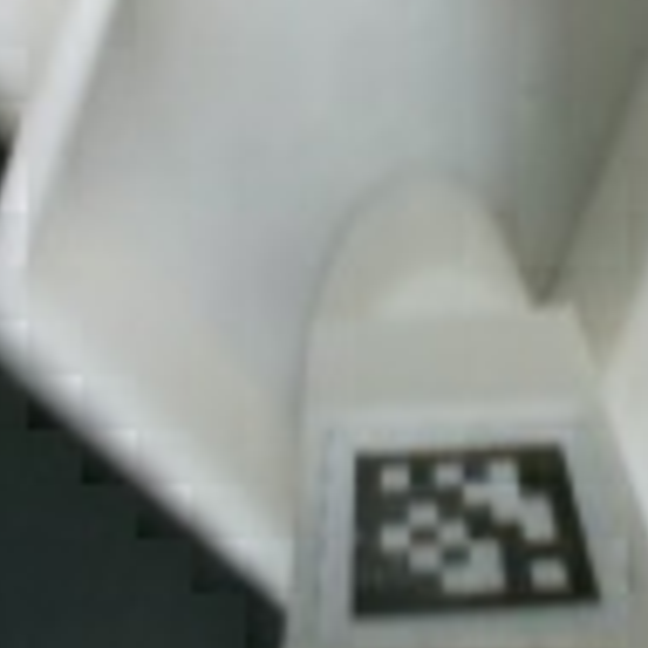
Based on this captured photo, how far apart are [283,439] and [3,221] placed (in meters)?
0.044

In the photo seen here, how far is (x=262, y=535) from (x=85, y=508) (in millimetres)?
38

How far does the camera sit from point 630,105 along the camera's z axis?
15.0cm

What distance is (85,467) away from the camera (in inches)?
6.27

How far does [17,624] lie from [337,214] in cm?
5.8

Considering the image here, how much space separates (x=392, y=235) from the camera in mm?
148

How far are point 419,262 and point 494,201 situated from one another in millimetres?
16

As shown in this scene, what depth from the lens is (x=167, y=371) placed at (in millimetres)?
144

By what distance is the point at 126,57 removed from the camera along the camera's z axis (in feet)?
0.485

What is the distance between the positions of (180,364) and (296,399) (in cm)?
1.9

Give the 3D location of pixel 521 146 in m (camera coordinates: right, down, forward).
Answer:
(0.028, -0.014, 0.152)

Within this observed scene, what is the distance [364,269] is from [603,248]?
33 millimetres

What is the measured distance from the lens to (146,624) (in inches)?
6.45

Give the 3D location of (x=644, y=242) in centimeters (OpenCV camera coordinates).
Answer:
(4.1, -0.6, 13.4)

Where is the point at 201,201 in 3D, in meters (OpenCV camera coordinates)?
(-0.017, -0.010, 0.152)

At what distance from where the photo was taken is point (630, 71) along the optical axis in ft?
0.492

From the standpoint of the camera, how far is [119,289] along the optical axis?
0.148 meters

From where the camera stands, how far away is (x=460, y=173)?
0.499 ft
